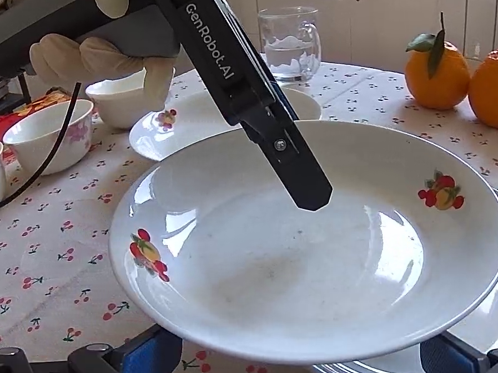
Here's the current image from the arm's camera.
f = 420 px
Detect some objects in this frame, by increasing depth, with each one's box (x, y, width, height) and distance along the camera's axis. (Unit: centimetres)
- white bowl: [3, 99, 91, 76]; 33.9 cm
- orange fruit: [404, 26, 66, 84]; 41.8 cm
- white bowl: [86, 70, 71, 60]; 42.0 cm
- white round plate: [129, 89, 192, 72]; 43.3 cm
- clear glass mug: [258, 7, 63, 76]; 50.2 cm

